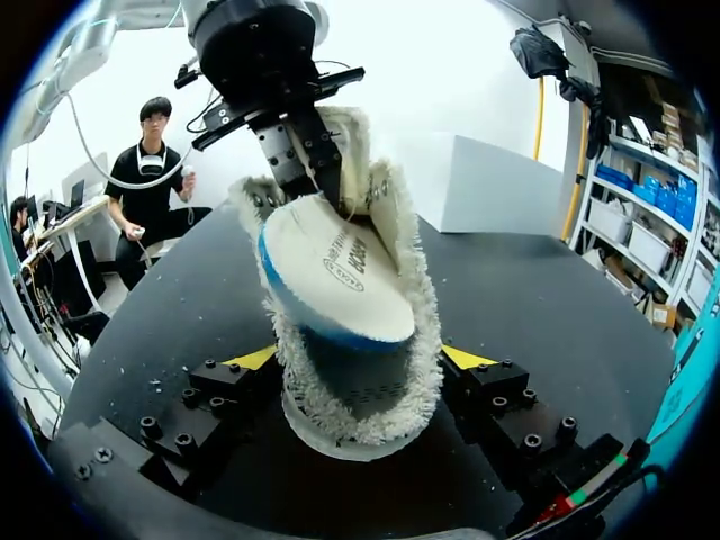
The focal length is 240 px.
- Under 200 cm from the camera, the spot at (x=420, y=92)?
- yes
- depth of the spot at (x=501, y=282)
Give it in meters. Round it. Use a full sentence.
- The camera sees the spot at (x=501, y=282) at a depth of 0.22 m.
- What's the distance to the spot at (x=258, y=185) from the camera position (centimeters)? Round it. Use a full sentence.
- Seen from the camera, the spot at (x=258, y=185) lies at a depth of 14 cm.
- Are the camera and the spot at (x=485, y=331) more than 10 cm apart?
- yes
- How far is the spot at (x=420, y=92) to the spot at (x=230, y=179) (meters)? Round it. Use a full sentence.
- The direct distance between the spot at (x=420, y=92) and the spot at (x=230, y=179) works out to 1.37 m.
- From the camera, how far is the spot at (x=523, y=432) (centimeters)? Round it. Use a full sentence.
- The spot at (x=523, y=432) has a depth from the camera of 4 cm.
